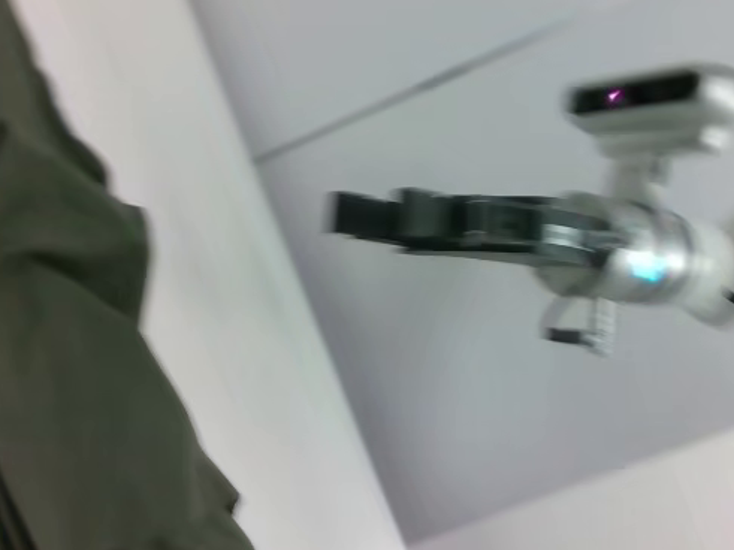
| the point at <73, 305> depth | 37.9 cm |
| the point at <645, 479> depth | 160.9 cm |
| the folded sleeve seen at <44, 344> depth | 35.9 cm |
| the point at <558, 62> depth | 76.2 cm |
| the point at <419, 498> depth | 82.8 cm |
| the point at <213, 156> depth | 70.1 cm |
